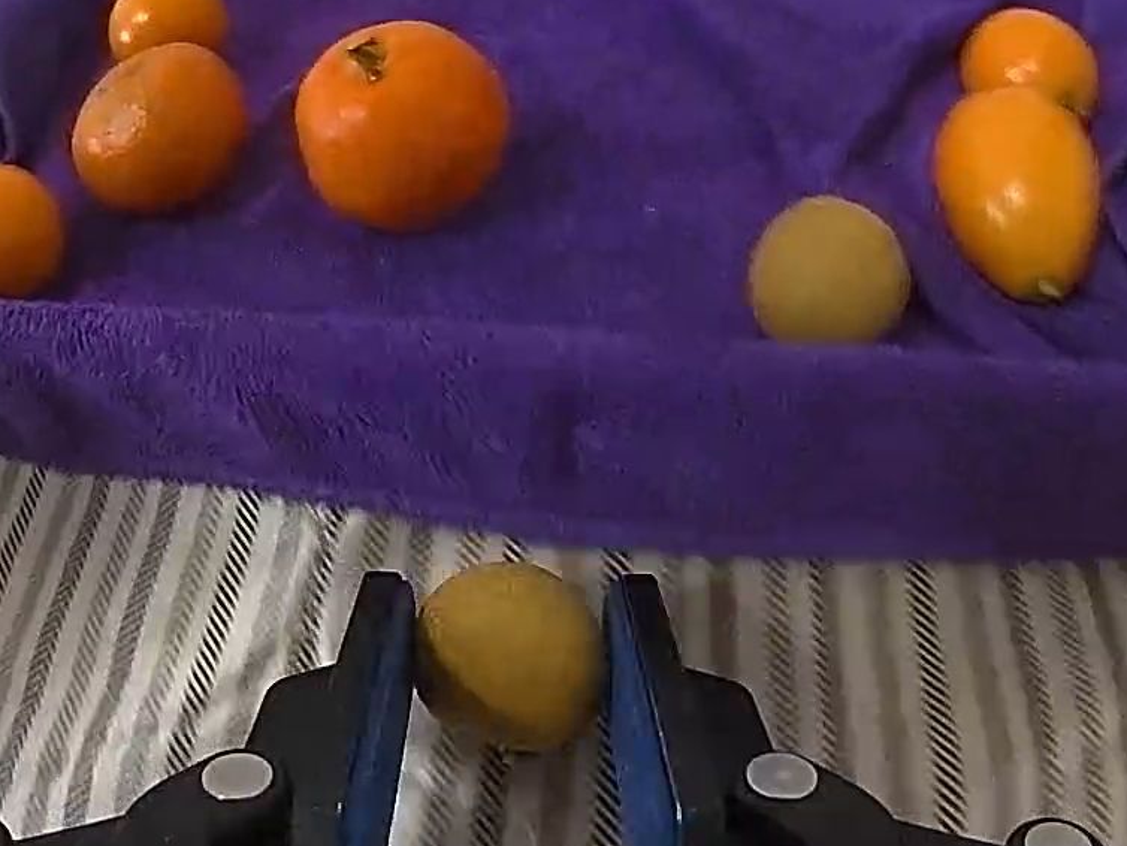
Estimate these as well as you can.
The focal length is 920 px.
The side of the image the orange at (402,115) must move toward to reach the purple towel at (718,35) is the right.
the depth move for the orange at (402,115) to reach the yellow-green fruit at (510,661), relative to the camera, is closer
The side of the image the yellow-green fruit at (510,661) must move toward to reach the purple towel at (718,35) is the right.
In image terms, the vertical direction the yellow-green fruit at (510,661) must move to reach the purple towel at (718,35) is up.
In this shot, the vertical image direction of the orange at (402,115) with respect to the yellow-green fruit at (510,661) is up.
